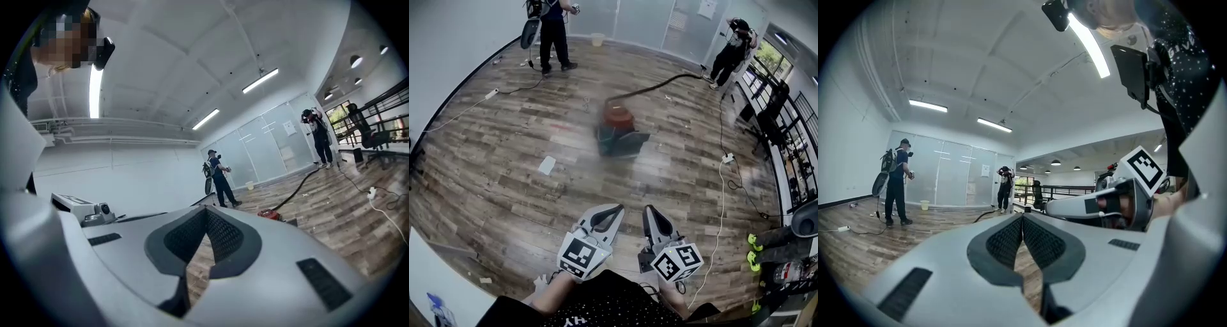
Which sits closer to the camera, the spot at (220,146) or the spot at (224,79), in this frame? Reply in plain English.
That would be the spot at (224,79).
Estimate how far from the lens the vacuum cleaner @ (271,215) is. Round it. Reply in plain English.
Close to 81 cm.
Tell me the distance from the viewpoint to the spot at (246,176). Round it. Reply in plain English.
Close to 400 cm.
